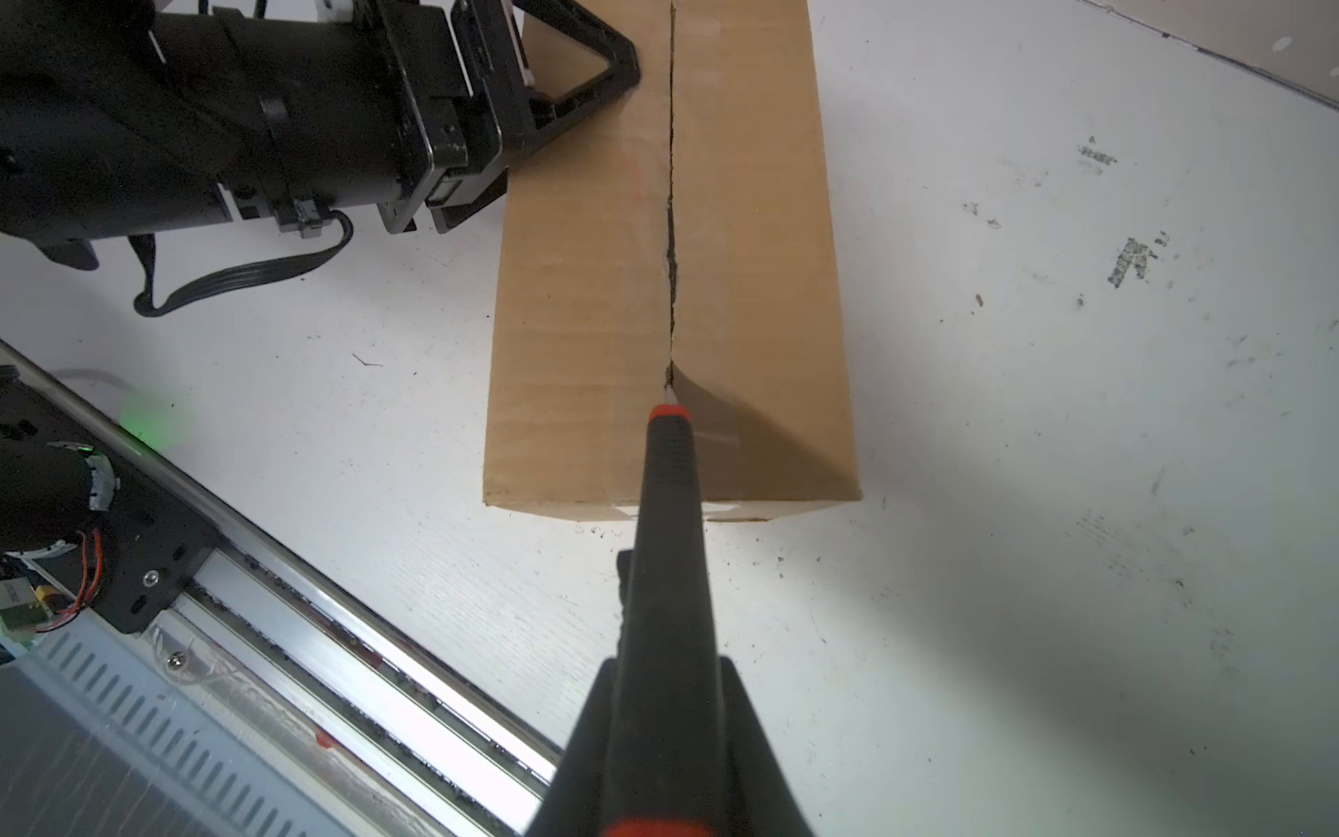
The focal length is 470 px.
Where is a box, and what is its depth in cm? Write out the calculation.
Pixel: (667, 271)
Edge pixels: (501, 260), (835, 260)
Span in the image = 835 − 501 = 334 px
True span ≈ 13.0 cm
Distance from the camera = focal length × true span / span in the image = 470 × 13.0 / 334 = 18.3 cm
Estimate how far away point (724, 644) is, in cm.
30.2
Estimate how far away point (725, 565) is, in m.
0.313
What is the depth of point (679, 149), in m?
0.194
